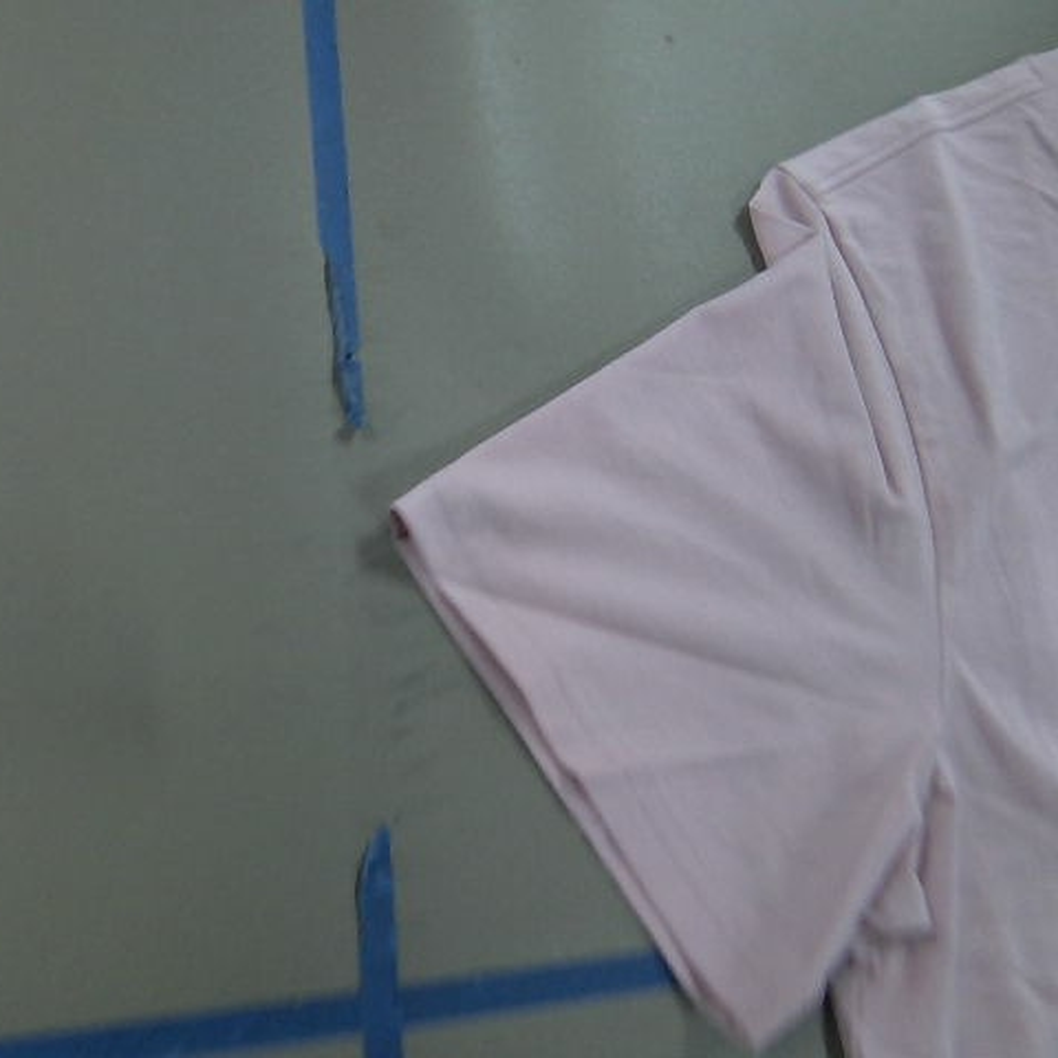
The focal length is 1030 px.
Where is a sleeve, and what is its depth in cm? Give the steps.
Location: (677, 567)
Edges: (598, 374), (912, 851)
Apparent span = sqrt((912 - 598)**2 + (851 - 374)**2) = 571 px
Real span ~ 16.7 cm
Depth = focal length * real span / apparent span = 1030 * 16.7 / 571 = 30.1 cm
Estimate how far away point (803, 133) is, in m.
0.35
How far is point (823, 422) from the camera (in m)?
0.33
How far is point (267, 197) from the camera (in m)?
0.30
